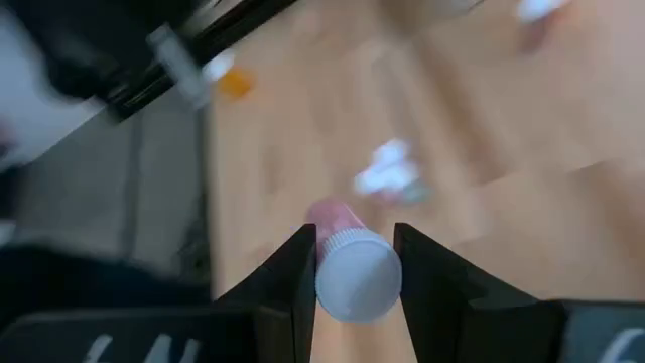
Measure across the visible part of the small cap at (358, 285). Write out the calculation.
Actual span ≈ 2.6 cm
Edge pixels: (358, 228), (358, 322)
Span in pixels = 322 - 228 = 94 px
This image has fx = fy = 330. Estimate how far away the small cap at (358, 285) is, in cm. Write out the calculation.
Distance = focal length * actual span / span in pixels = 330 * 2.6 / 94 = 9.1 cm
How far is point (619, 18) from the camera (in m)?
0.326
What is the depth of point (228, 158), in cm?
54.3
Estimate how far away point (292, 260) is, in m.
0.077
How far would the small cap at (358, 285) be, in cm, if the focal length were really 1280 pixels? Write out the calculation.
Distance = focal length * actual span / span in pixels = 1280 * 2.6 / 94 = 35.4 cm
